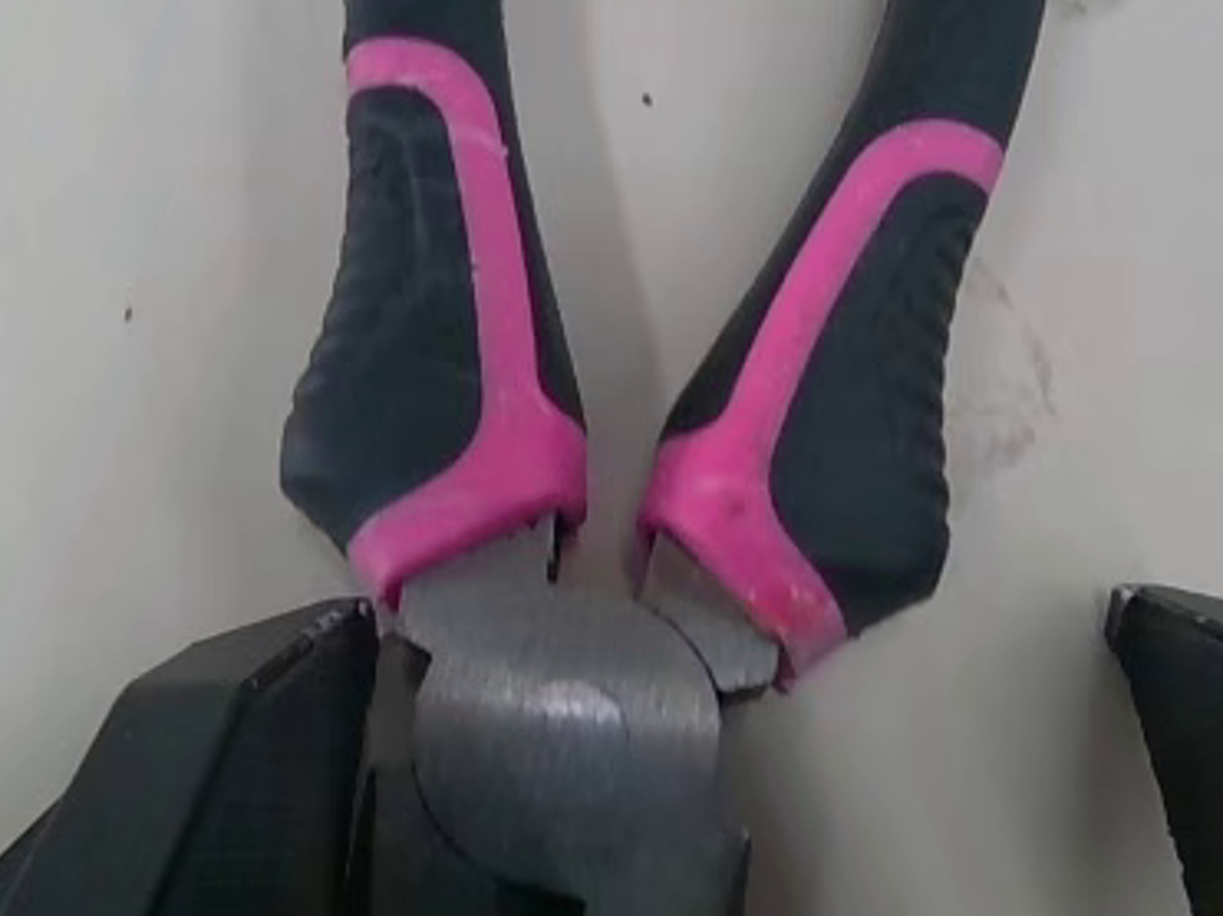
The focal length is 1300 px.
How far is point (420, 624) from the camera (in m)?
0.09
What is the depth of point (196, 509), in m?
0.11
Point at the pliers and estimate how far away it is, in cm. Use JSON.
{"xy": [552, 851], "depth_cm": 8.3}
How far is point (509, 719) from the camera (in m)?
0.09
